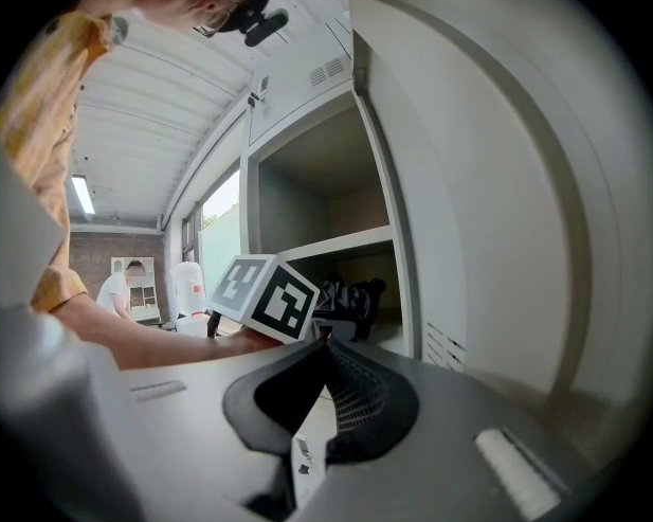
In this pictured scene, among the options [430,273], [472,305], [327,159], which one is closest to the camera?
[472,305]

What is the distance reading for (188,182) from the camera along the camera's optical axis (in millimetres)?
1706

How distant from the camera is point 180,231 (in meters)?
2.41

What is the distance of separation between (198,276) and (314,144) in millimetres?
1436

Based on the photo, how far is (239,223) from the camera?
28.7 centimetres

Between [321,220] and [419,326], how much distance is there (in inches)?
18.38

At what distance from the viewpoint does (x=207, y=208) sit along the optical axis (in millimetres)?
2004

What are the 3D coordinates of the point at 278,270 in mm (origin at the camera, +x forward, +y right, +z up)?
(148, -45, -9)

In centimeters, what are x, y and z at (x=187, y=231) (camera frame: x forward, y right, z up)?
(241.4, -259.3, 55.3)

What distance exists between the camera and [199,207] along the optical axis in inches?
82.58

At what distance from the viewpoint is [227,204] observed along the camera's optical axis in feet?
5.58

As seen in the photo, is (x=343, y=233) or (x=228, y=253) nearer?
(x=343, y=233)

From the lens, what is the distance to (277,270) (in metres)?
0.15

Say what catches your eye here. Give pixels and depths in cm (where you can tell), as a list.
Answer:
- umbrella (346, 301): 26.9 cm
- open door (494, 205)

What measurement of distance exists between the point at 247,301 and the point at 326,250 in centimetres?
16.3

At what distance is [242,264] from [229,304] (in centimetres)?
4.6

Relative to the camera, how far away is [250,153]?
276mm

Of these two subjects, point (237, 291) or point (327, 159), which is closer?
point (237, 291)
